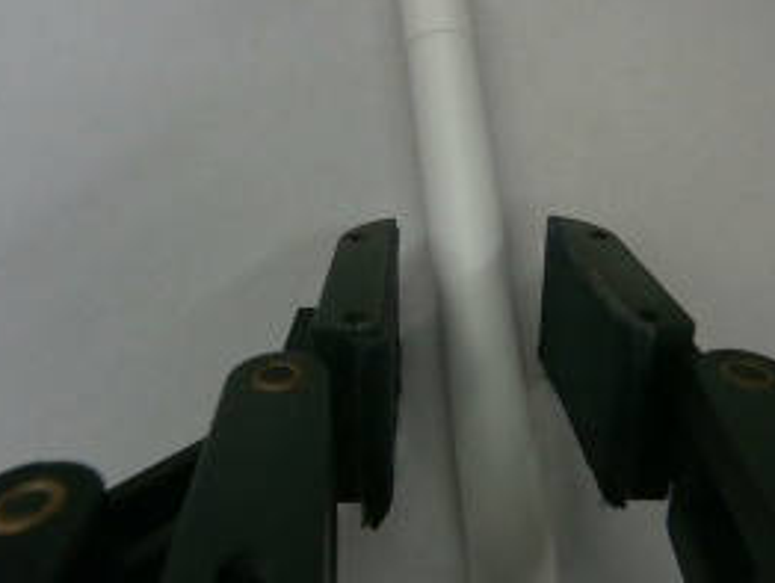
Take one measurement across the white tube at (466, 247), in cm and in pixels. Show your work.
Real span ≈ 1.0 cm
Edge pixels: (432, 252), (502, 242)
Span in pixels = √((502 - 432)² + (252 - 242)²) = 71 px
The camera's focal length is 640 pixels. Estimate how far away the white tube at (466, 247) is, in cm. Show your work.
Distance from the camera = focal length · real span / span in pixels = 640 · 1.0 / 71 = 9.0 cm
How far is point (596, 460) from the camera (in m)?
0.077
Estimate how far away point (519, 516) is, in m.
0.085
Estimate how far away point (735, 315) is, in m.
0.112
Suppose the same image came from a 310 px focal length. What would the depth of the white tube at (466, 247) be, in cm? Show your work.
Distance from the camera = focal length · real span / span in pixels = 310 · 1.0 / 71 = 4.4 cm
